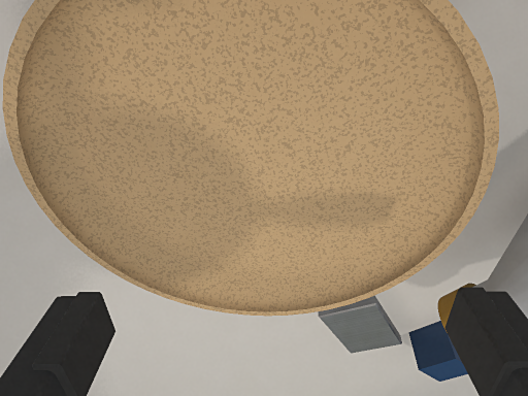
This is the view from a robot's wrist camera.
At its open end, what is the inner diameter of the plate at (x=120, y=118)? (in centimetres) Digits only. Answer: 16
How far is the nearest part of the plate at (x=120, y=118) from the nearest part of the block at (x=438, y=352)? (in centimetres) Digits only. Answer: 7
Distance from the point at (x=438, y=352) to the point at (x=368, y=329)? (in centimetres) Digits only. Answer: 4
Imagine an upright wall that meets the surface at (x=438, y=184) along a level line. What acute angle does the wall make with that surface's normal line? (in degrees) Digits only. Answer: 22
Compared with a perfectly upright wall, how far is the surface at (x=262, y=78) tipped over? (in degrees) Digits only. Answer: 90
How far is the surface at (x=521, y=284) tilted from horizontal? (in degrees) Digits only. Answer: 80
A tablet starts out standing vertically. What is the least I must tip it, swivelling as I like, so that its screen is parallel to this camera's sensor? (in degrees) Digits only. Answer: 48
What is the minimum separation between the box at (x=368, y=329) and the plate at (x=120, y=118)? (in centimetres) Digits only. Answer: 2
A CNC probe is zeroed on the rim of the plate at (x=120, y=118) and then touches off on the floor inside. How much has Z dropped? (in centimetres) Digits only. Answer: 1
